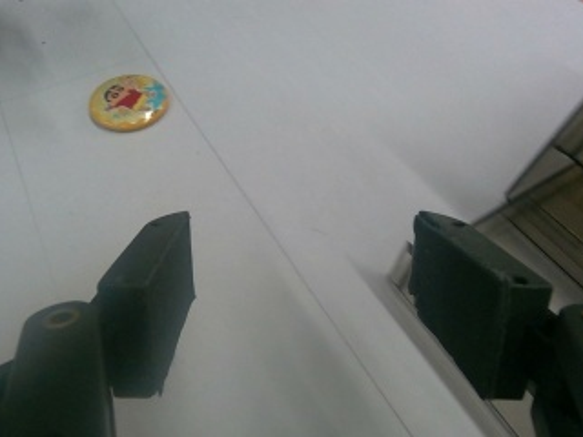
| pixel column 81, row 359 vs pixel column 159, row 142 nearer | pixel column 81, row 359 |
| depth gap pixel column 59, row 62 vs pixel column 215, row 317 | 8 cm |
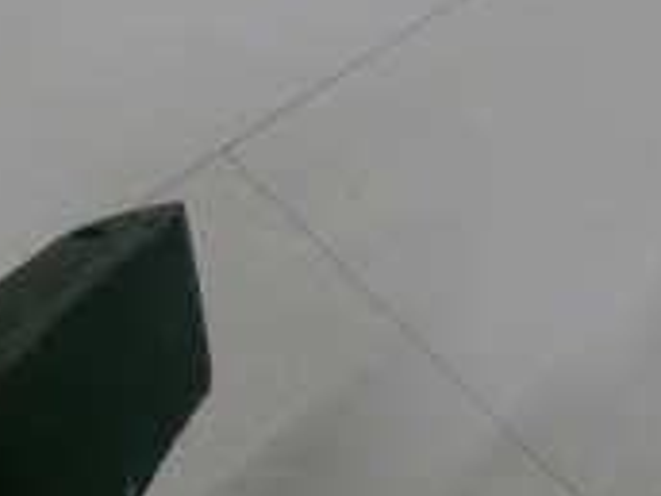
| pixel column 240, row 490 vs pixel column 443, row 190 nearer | pixel column 240, row 490 |
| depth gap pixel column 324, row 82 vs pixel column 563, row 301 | 3 cm |
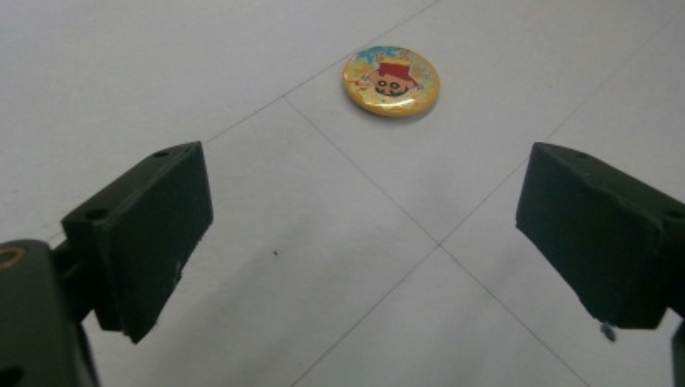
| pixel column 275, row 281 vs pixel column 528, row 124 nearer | pixel column 275, row 281 |
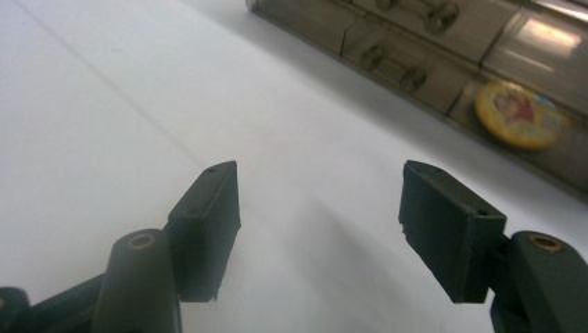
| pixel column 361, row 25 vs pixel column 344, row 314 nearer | pixel column 344, row 314 |
